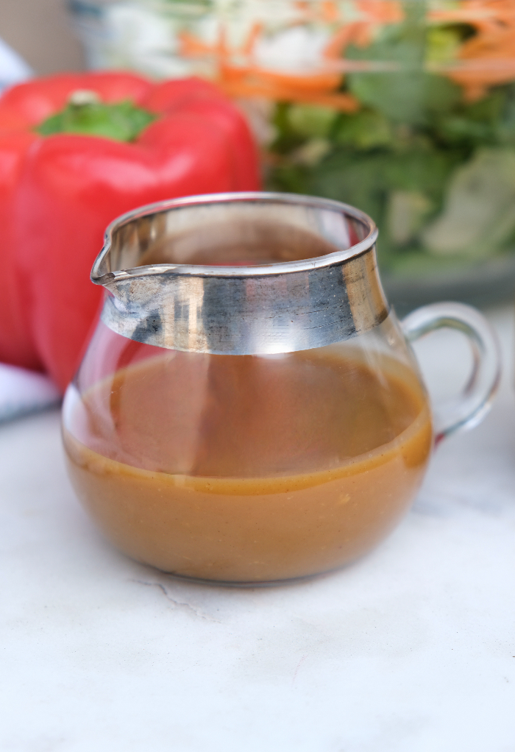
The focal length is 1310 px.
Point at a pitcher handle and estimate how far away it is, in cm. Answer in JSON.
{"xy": [480, 365], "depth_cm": 34.5}
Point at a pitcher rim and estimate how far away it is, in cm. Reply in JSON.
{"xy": [235, 270], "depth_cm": 28.4}
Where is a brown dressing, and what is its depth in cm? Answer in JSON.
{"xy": [250, 459], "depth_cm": 29.1}
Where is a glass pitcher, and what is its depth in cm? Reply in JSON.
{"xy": [255, 388], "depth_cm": 29.6}
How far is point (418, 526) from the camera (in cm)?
34.4
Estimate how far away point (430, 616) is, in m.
0.307
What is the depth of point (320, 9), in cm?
42.9
